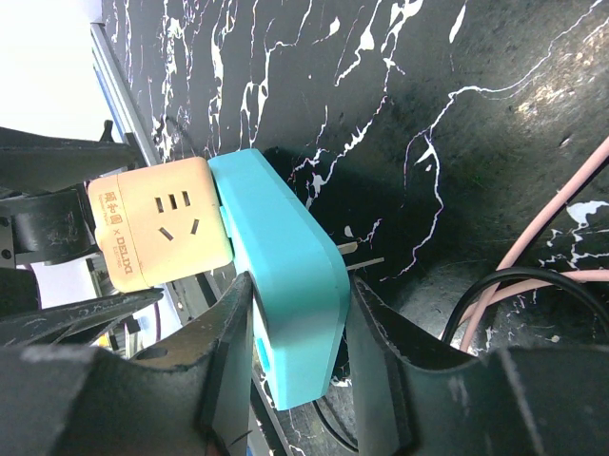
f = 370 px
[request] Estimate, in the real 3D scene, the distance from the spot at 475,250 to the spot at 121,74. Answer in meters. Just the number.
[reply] 0.522
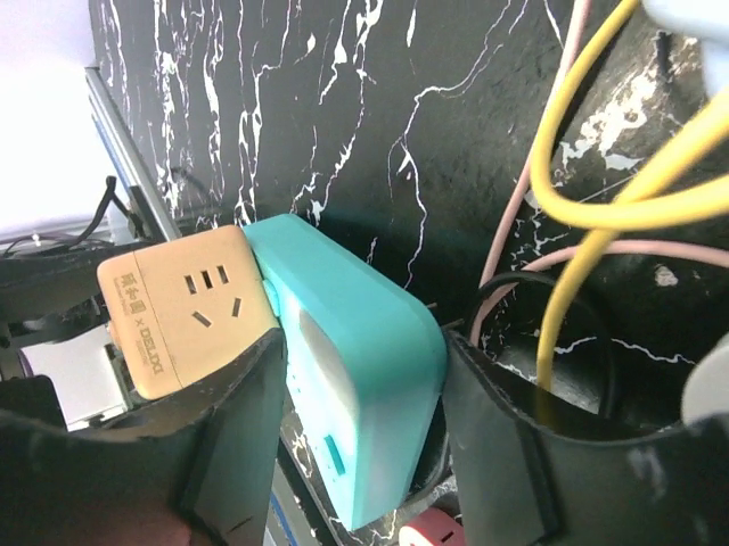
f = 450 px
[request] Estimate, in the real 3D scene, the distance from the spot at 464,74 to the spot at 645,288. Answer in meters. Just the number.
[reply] 0.076
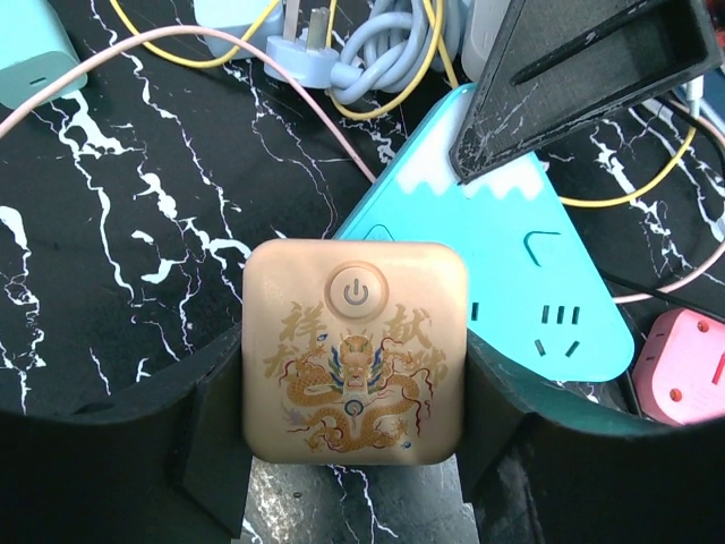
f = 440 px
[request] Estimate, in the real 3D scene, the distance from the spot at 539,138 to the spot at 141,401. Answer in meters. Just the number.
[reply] 0.143
